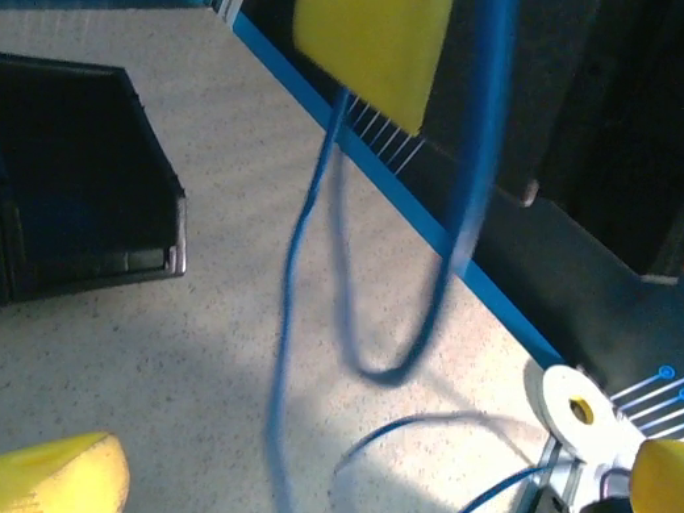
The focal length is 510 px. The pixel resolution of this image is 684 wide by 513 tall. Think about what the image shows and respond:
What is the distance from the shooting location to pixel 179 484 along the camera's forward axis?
35.2cm

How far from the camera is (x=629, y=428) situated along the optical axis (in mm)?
656

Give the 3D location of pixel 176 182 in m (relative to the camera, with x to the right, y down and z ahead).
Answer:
(-0.127, -0.057, 0.405)

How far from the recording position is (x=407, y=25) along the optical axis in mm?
105

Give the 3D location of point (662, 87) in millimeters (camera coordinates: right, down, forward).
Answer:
(69, -37, 108)

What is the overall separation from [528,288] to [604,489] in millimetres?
262

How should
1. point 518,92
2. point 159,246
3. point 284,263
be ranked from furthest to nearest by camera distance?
point 284,263
point 159,246
point 518,92

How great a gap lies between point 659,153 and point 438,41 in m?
0.052

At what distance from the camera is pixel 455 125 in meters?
0.108

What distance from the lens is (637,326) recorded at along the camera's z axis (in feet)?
2.034

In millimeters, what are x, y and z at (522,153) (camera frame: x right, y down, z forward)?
(40, -23, 113)

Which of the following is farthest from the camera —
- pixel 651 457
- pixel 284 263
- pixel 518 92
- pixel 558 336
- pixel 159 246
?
pixel 558 336

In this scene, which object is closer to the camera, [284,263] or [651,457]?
[651,457]

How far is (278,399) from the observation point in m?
0.427

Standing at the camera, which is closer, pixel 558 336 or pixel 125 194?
pixel 125 194

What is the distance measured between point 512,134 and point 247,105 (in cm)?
57.2

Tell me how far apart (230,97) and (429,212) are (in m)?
0.301

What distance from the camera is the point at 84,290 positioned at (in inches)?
14.66

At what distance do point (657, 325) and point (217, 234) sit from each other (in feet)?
1.738

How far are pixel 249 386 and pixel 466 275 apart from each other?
365 mm

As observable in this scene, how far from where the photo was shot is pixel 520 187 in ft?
0.382

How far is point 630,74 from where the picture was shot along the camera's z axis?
0.114 meters

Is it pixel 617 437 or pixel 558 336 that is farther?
pixel 558 336
